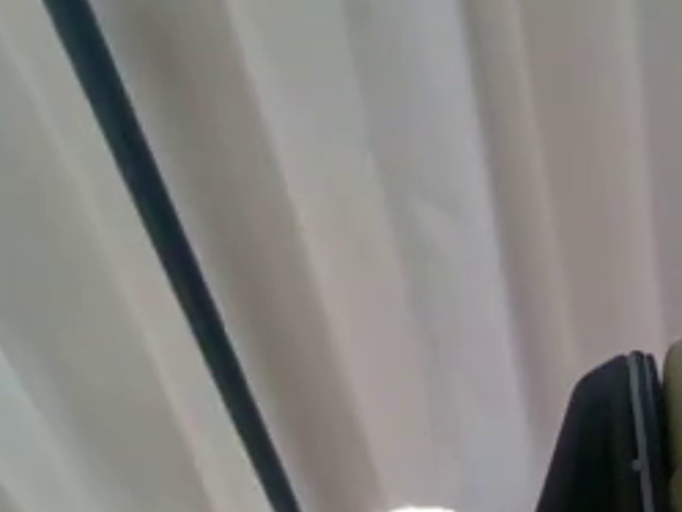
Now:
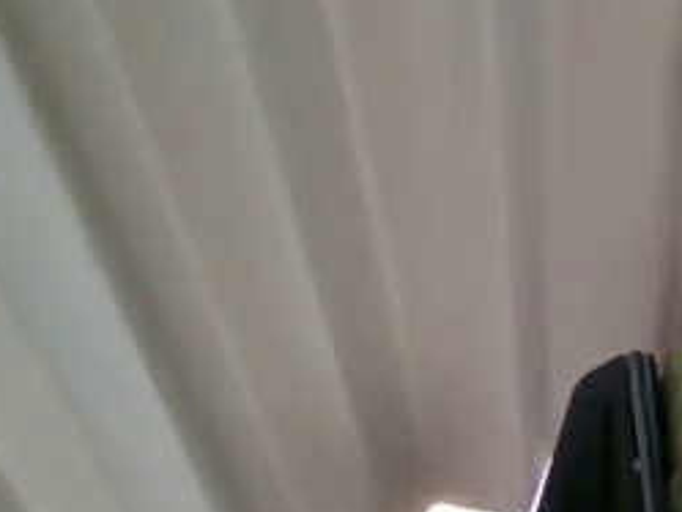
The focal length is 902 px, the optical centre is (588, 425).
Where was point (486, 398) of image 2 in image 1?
out of view
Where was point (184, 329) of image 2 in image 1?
[514, 173]
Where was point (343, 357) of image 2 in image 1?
[658, 220]
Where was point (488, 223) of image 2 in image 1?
out of view
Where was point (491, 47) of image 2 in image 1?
out of view
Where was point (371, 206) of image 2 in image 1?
out of view
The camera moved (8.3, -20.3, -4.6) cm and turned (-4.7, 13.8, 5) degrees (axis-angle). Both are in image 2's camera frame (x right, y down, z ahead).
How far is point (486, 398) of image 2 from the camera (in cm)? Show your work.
Same point in image 1: out of view, so can't triangulate
Depth ≈ 106.4 cm
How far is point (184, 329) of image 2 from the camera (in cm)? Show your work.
Same point in image 1: (514, 173)
Lens distortion: small
With the camera's turn undone = (514, 173) rotated by (4.7, -13.8, -5) degrees = (254, 93)
Disparity in y = 93 - 329 = -236 px
Pixels from centre = 93 - 425 = -332 px
Depth = (focal length · move down - pixels from centre · move ahead) / disparity = (902 · (-20.3) - (-332) · (-4.6)) / (-236) = (-18310.6 - 1527.2) / (-236) = -19837.8 / (-236) = 84.1 cm
